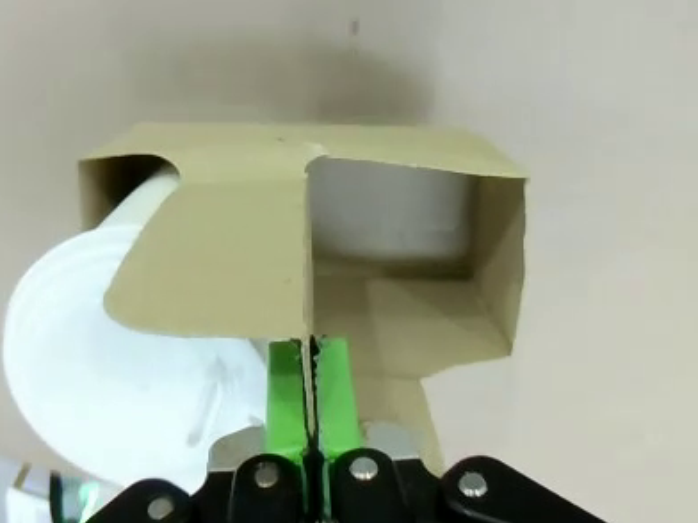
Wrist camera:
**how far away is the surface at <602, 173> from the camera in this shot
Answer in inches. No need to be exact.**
16 inches

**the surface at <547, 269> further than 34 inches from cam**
Nope

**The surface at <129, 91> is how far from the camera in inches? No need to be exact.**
15 inches

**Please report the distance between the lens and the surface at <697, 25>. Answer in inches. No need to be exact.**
15 inches

